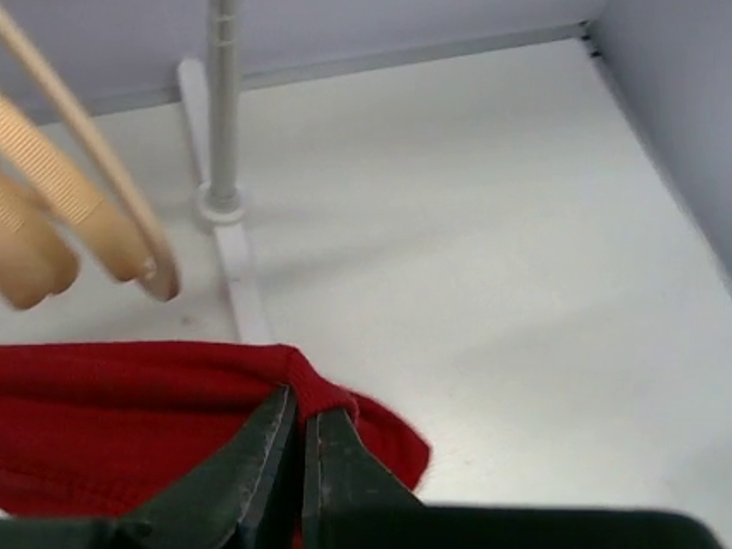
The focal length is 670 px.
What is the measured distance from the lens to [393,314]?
70.8 centimetres

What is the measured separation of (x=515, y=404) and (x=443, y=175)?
0.920 ft

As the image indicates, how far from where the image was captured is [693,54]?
86.2 cm

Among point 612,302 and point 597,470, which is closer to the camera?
point 597,470

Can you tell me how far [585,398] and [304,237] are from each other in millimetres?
345

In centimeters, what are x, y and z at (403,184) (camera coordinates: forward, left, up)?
(78.8, -4.3, 10.2)

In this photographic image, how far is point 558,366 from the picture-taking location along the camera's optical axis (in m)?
0.728

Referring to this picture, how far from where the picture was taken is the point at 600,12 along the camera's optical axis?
983 millimetres

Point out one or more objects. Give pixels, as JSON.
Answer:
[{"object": "cloth", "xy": [43, 428]}]

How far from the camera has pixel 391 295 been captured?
719 mm

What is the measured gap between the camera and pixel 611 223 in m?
0.835

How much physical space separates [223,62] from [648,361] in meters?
0.553

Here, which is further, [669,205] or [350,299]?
[669,205]

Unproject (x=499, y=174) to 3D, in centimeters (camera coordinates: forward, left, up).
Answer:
(82.9, -16.0, 11.9)

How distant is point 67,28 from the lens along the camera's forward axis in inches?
26.03

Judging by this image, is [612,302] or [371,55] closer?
[612,302]

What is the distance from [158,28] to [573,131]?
520 mm

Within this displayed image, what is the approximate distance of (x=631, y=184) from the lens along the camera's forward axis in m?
0.872
